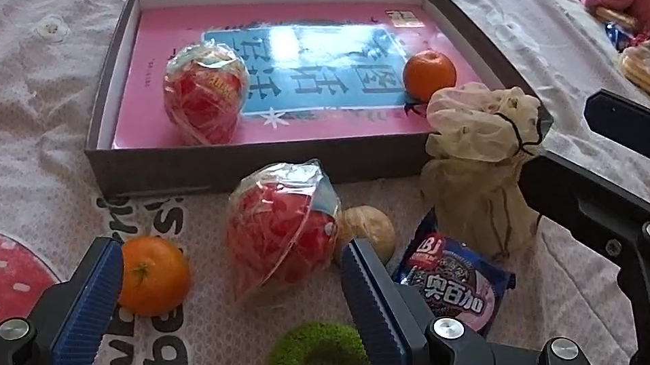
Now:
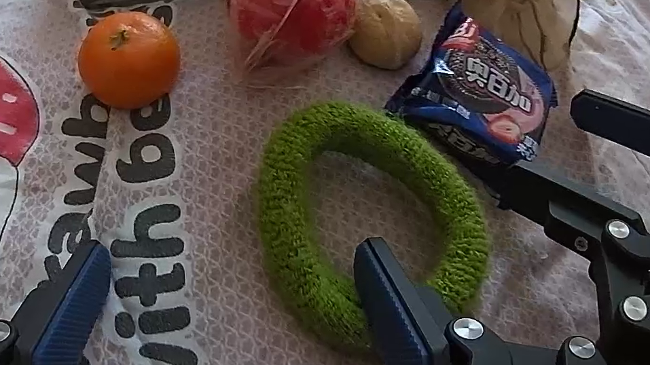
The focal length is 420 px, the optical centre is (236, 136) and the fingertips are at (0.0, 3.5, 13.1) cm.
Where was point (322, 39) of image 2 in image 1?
[306, 274]
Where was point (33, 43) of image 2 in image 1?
[65, 244]
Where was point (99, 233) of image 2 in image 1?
out of view
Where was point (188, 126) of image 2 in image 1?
[198, 332]
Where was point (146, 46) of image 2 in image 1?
[163, 277]
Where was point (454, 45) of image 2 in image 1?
[418, 262]
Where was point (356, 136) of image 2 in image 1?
[338, 347]
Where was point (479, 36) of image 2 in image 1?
[442, 250]
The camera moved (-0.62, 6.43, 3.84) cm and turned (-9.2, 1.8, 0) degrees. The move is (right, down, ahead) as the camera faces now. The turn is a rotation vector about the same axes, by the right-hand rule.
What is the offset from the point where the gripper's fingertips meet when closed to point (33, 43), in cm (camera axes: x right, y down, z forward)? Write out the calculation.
Same point in image 1: (65, 244)
Lens distortion: too large to triangulate
Depth ≈ 16.7 cm
Right of the camera ≈ -8.9 cm
Down from the camera ≈ -4.1 cm
From the fingertips = (right, down, depth) - fingertips = (-8.9, -4.1, 16.7) - (0.0, 3.5, 13.1) = (-8.9, -7.6, 3.6) cm
Between the fingers? no
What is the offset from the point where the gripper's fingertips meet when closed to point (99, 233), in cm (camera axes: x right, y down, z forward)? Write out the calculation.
Same point in image 1: out of view, so can't triangulate
Depth ≈ 12.6 cm
Right of the camera ≈ -4.3 cm
Down from the camera ≈ 3.1 cm
From the fingertips = (right, down, depth) - fingertips = (-4.3, 3.1, 12.6) - (0.0, 3.5, 13.1) = (-4.3, -0.4, -0.5) cm
Between the fingers? maybe
